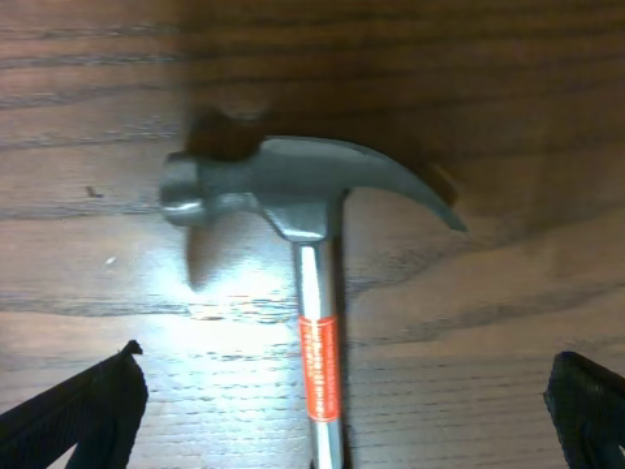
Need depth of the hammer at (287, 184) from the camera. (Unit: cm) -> 8.9
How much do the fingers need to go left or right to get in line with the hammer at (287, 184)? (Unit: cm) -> 1.2 left
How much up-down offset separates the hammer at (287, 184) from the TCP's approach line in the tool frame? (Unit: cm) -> 4.3 up
